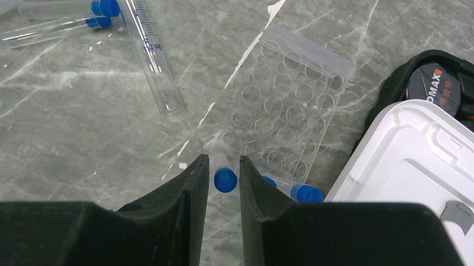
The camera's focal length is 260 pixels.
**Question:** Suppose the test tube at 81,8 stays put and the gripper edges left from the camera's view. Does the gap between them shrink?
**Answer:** yes

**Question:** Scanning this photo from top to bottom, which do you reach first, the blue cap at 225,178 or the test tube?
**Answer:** the test tube

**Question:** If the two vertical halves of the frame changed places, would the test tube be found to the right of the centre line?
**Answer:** yes

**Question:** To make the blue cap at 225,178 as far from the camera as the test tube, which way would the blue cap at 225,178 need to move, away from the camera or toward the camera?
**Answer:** away from the camera

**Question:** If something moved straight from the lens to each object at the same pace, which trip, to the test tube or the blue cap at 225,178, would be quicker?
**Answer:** the blue cap

